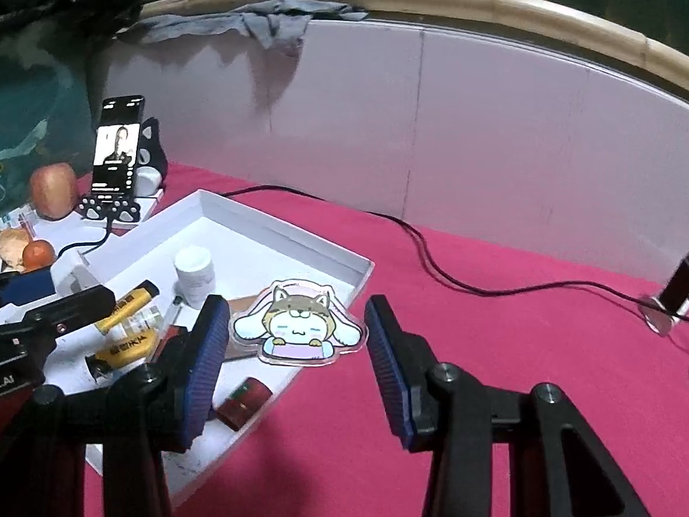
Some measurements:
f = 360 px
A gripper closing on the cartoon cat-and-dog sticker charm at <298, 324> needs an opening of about 3.1 centimetres.
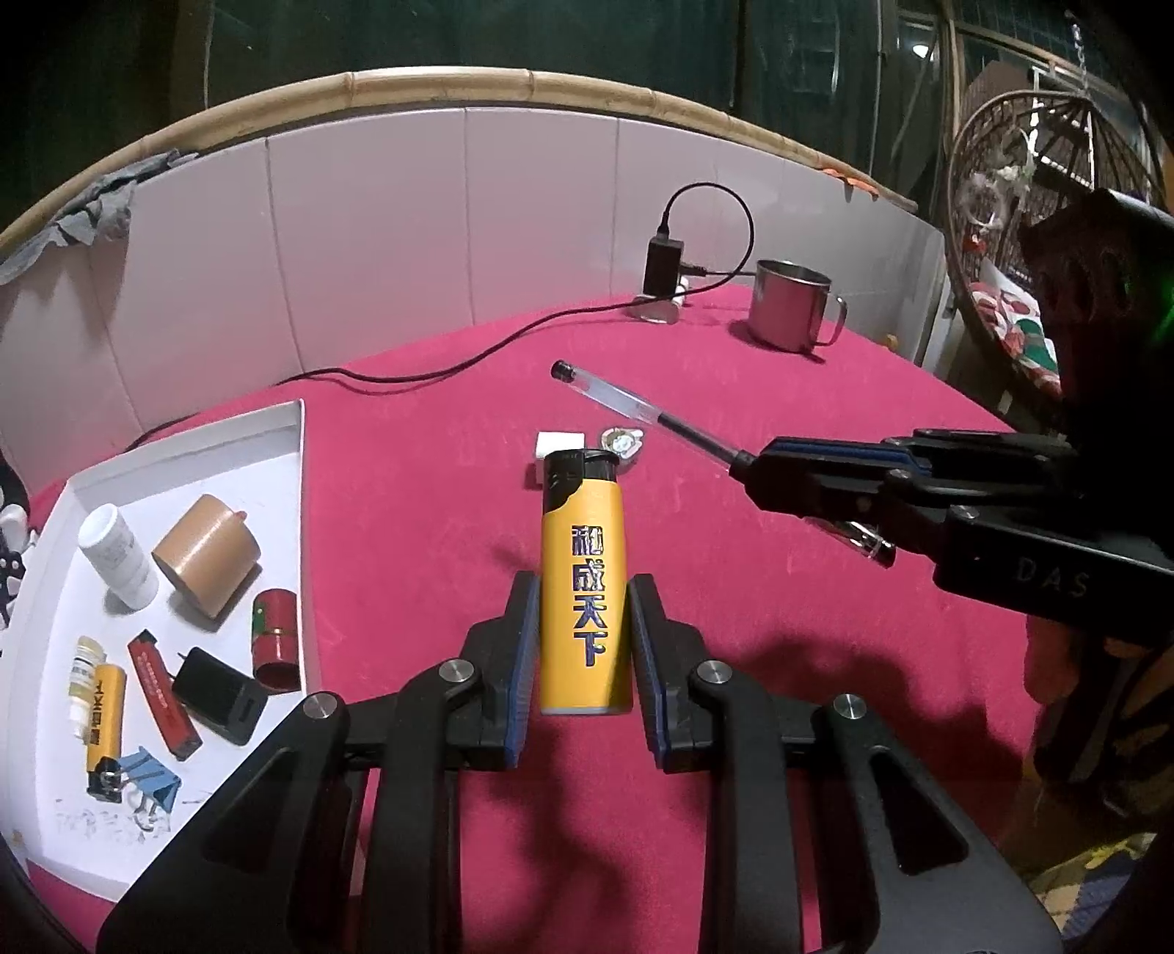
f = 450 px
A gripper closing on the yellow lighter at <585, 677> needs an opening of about 2.2 centimetres.
